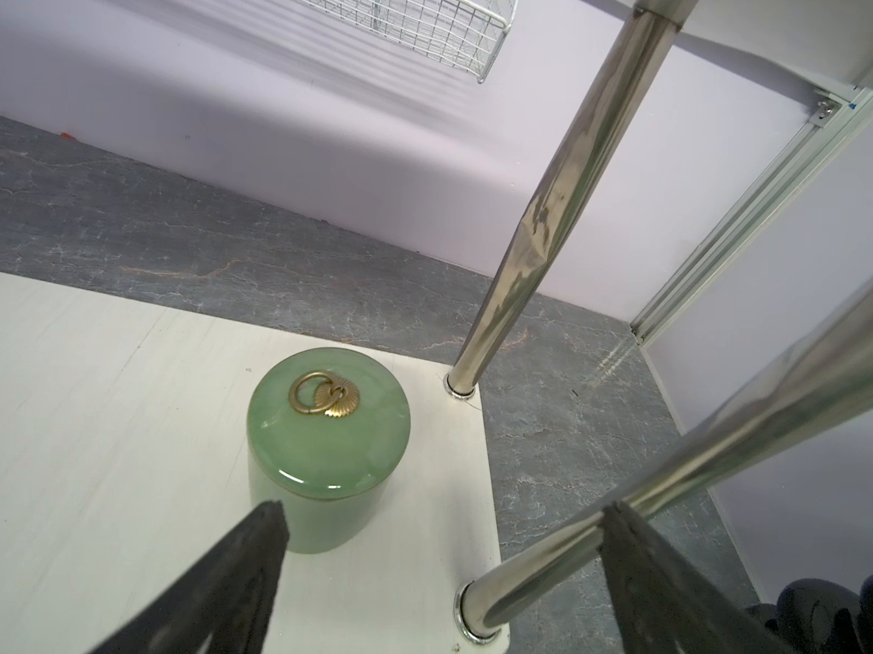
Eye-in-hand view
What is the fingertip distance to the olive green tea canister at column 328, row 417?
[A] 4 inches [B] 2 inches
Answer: A
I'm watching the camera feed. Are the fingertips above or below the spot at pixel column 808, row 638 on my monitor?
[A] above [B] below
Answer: A
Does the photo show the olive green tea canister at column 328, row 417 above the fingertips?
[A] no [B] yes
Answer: B
